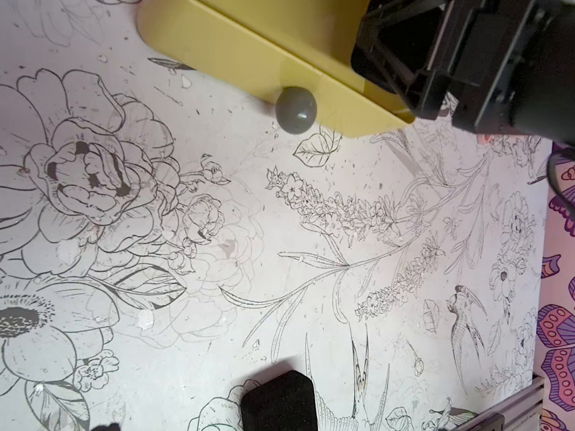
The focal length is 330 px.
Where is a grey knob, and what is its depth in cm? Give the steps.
Location: (297, 108)
Opposite edges: (275, 110), (316, 110)
Size in the image = 316 - 275 = 41 px
Physical size ≈ 2.7 cm
Depth = focal length * physical size / size in the image = 330 * 2.7 / 41 = 21.7 cm
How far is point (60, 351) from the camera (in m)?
0.186
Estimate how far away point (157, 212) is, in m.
0.210
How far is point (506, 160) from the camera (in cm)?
49.8
